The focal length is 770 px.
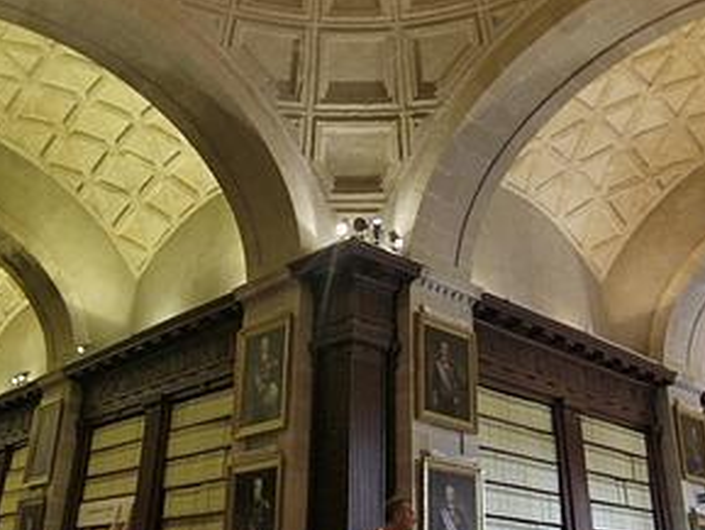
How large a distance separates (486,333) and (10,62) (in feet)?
22.2

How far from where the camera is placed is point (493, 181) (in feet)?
28.3

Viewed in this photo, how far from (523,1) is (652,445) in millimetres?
6001

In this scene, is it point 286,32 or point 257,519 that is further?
point 286,32

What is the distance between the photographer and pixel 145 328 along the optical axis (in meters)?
10.7

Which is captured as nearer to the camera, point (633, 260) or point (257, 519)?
point (257, 519)

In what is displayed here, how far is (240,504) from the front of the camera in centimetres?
740

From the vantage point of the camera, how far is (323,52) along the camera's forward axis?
860 cm

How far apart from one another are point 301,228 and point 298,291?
69 centimetres

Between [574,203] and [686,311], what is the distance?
2.26 meters

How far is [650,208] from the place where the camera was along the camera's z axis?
436 inches

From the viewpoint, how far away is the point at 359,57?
8.64m

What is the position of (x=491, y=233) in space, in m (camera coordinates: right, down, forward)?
(1.73, -0.38, 9.66)

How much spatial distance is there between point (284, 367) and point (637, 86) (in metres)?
5.64

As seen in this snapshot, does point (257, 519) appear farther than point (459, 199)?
No

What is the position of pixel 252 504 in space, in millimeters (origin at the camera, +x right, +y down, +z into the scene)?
(-964, 2302, 7281)

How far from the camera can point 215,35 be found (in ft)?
27.0

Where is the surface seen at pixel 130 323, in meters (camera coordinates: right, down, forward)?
(-3.32, 0.88, 11.41)

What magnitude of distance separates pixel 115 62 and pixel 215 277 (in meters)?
2.98

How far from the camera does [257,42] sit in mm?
8469

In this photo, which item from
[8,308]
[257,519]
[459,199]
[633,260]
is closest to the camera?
[257,519]

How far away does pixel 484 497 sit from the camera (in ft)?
26.3

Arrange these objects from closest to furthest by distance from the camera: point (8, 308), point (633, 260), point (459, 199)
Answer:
point (459, 199)
point (633, 260)
point (8, 308)
